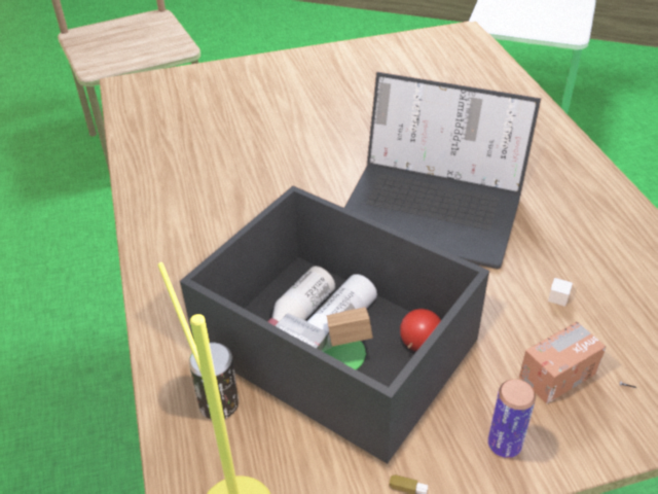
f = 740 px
**Question:** Work out which of the laptop seen at column 446, row 164 and the block seen at column 559, row 291 is closer to the camera.
A. the block
B. the laptop
**Answer:** A. the block

**Question:** Would you say the bottle seen at column 304, row 295 lies more than 9ft from where the camera is?
A. No
B. Yes
**Answer:** A. No

**Question:** Which one is deeper in the image, the spot at column 130, row 493 or the plug seen at column 406, row 485?
A. the spot at column 130, row 493
B. the plug seen at column 406, row 485
**Answer:** A. the spot at column 130, row 493

**Question:** is the spot at column 486, row 196 behind the spot at column 119, row 102 depth-wise
A. Yes
B. No
**Answer:** B. No

**Question:** Find the real distance, not the image one, between the block seen at column 559, row 291 and the bottle seen at column 304, row 295.
A. 1.5ft
B. 0.5ft
C. 0.9ft
D. 2.6ft
**Answer:** A. 1.5ft

